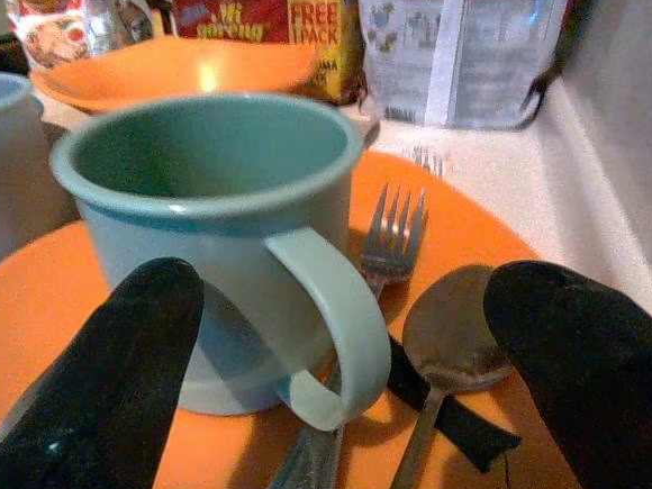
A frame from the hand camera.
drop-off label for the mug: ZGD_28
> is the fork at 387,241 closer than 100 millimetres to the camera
nope
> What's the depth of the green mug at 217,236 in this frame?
100 millimetres
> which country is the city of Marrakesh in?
Marrakesh is in Morocco.
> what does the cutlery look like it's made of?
metal, probably stainless steel
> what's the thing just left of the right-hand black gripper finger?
It's a spoon.
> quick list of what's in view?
mugs, forks, spoon, orange plate, orange dish, food packets
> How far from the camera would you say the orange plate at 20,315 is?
166 millimetres
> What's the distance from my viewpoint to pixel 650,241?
164 millimetres
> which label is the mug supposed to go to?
The mug goes to ZGD_28.
